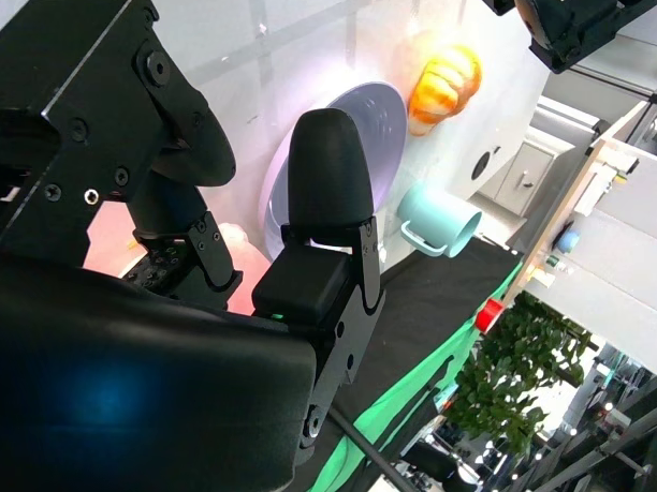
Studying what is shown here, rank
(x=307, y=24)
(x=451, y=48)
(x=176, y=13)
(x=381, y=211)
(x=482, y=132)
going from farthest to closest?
(x=482, y=132)
(x=381, y=211)
(x=451, y=48)
(x=307, y=24)
(x=176, y=13)

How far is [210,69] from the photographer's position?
0.260m

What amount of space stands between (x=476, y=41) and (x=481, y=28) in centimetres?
1.4

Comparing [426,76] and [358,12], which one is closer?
[358,12]

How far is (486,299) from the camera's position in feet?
3.561

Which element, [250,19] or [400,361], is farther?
[400,361]

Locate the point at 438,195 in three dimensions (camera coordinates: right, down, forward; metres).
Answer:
(0.146, -0.067, 0.566)

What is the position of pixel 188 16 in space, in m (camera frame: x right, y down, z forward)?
(-0.077, -0.126, 0.231)

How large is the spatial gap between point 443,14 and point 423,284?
2.474ft

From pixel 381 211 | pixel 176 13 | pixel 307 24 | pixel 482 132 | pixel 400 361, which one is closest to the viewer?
pixel 176 13

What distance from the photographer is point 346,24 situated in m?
0.331

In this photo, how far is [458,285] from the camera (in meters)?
1.101

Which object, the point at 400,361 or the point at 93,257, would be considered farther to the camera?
the point at 400,361

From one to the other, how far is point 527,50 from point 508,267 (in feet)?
2.086

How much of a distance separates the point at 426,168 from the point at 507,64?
0.201 m

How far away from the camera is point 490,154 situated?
782 mm

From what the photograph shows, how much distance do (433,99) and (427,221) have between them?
0.171 m

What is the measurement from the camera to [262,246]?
40.0 cm

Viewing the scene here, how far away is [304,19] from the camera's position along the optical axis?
0.296 meters

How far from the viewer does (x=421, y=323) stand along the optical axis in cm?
101.7

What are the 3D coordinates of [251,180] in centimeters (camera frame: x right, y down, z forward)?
(-6.2, -5.3, 34.4)

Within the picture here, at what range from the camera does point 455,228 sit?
1.763 ft

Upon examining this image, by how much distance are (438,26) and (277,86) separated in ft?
0.704
